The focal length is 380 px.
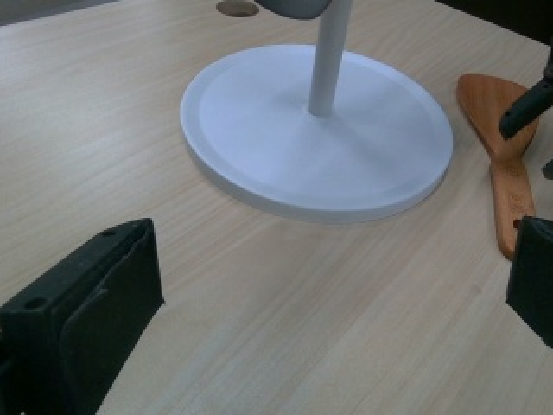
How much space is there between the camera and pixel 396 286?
20.2 centimetres

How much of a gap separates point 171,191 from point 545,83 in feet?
0.841

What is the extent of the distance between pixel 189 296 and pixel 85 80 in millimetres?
216

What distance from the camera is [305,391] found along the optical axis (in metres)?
0.164

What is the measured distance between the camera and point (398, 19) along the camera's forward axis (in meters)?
0.438

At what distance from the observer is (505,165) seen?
265mm

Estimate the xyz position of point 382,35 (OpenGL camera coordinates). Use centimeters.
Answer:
(11.8, 19.0, -40.6)

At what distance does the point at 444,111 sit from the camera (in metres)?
0.318

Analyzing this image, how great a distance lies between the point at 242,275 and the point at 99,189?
106 mm

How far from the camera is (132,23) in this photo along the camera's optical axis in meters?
0.374

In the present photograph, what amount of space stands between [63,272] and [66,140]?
0.221 meters

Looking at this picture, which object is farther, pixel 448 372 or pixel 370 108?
pixel 370 108

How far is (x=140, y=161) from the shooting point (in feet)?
0.820

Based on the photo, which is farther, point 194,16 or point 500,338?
point 194,16

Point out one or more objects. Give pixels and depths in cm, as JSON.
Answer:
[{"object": "spatula", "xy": [508, 163], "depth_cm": 26.7}]

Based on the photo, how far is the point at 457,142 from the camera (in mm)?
290

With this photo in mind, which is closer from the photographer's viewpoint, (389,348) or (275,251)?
(389,348)

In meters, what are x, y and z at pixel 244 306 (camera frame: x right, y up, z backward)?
(-0.016, -0.050, -0.188)
